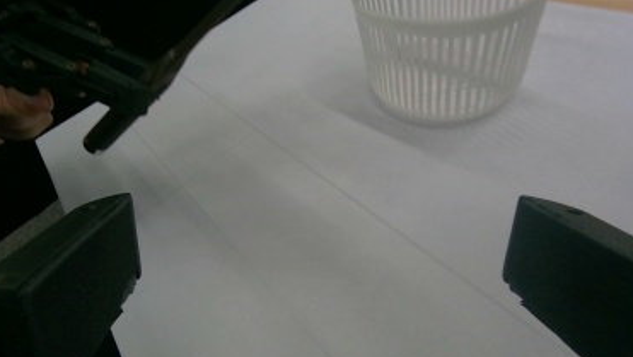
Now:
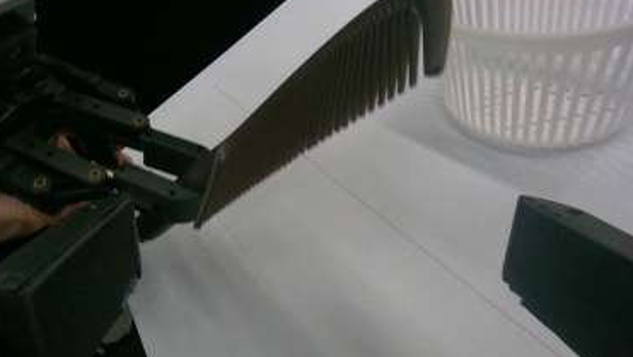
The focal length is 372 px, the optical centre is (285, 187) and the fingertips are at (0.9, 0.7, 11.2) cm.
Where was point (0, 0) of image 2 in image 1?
out of view
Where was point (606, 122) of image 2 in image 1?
[485, 100]
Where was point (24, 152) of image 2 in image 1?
[15, 44]
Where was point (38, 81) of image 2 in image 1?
[25, 0]
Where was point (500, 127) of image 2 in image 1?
[411, 102]
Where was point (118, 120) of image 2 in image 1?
[87, 39]
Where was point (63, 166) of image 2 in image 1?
[46, 57]
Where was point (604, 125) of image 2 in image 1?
[484, 103]
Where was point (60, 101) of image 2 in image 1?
[41, 20]
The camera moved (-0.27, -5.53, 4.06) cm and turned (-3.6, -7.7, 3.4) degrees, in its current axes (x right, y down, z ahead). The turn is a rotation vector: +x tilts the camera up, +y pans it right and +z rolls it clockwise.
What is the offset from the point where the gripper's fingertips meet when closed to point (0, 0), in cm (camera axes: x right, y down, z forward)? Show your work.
Same point in image 1: out of view, so can't triangulate
Estimated depth ≈ 15.2 cm
Right of the camera ≈ -11.8 cm
Down from the camera ≈ -7.7 cm
From the fingertips = (right, down, depth) - fingertips = (-11.8, -7.7, 15.2) - (0.9, 0.7, 11.2) = (-12.7, -8.4, 4.0) cm
Between the fingers? no
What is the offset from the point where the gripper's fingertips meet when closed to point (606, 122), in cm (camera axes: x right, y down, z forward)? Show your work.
Same point in image 1: (485, 100)
Lens distortion: small
With the camera's turn undone = (485, 100) rotated by (3.6, 7.7, -3.4) degrees = (553, 51)
Disparity in y = 51 - 122 = -71 px
Pixels from centre = 51 - 187 = -136 px
Depth = (focal length × move down - pixels from centre × move ahead) / disparity = (372 × (-5.53) - (-136) × 4.06) / (-71) = (-2057.16 - (-552.16)) / (-71) = -1505 / (-71) = 21.2 cm
Right of the camera ≈ 18.5 cm
Down from the camera ≈ -3.8 cm
From the fingertips = (right, down, depth) - fingertips = (18.5, -3.8, 21.2) - (0.9, 0.7, 11.2) = (17.6, -4.5, 10.0) cm
Between the fingers? no
